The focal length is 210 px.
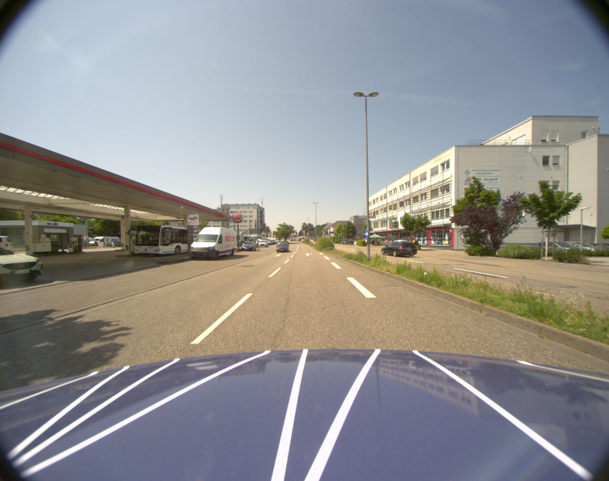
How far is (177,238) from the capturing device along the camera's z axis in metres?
25.7

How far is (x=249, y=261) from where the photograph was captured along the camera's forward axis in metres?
17.9

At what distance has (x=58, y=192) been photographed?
14.4 meters

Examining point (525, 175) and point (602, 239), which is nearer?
point (602, 239)

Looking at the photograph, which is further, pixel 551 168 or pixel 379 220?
pixel 379 220

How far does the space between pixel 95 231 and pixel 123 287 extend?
3791 inches

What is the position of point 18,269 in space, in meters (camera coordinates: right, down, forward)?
(-9.88, 0.92, 7.36)

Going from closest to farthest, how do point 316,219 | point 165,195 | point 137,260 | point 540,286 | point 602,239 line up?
point 540,286
point 137,260
point 165,195
point 602,239
point 316,219

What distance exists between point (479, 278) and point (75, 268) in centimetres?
2099

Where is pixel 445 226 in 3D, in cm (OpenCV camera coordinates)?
(1933, -223, 2950)

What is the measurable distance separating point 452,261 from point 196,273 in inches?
721

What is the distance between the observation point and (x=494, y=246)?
17896mm

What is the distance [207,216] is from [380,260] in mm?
27103

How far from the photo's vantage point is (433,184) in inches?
1288

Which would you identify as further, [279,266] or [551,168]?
[551,168]

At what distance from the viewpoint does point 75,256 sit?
2168 centimetres

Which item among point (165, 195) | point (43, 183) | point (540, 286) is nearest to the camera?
point (540, 286)

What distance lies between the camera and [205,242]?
1727 centimetres

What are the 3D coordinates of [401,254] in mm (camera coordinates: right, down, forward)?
(8804, 1069, 19559)

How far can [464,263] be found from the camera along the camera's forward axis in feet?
51.8

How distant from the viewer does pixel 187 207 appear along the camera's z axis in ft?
73.0

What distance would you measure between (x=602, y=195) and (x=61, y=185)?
174 feet

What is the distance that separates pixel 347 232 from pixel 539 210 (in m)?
52.7
